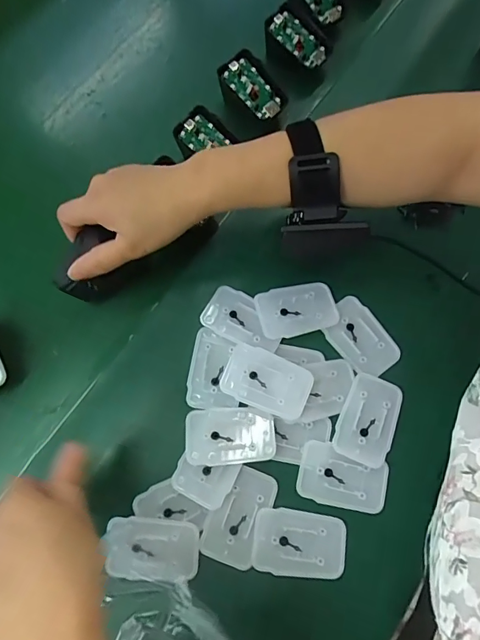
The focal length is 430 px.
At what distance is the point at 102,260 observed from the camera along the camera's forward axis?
33.5 cm

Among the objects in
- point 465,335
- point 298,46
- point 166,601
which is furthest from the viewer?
point 298,46

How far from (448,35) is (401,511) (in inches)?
19.83

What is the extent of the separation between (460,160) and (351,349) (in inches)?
6.47

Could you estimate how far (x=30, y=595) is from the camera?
8.16 inches

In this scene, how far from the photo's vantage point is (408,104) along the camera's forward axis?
293 millimetres

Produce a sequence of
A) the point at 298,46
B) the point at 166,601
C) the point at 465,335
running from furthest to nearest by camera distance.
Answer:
the point at 298,46
the point at 465,335
the point at 166,601

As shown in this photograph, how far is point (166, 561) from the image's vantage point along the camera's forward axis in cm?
32.5

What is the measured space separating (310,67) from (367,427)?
0.358 m

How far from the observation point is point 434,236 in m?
0.395

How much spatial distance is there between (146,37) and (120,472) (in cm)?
45.2

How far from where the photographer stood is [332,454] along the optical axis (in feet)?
1.132

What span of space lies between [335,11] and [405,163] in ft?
0.866

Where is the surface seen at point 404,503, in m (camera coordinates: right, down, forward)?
(0.140, 0.156, 0.370)

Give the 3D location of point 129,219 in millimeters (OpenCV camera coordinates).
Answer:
(-82, -75, 325)

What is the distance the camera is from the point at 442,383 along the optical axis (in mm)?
398

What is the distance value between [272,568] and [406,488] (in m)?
0.136

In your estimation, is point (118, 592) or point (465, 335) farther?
point (465, 335)

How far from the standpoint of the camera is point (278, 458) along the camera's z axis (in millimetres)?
348

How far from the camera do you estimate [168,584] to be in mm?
320

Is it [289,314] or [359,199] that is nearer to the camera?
[359,199]

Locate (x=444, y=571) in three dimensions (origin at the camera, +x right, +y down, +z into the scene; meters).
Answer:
(0.094, 0.116, 0.200)

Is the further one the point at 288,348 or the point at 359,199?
the point at 288,348
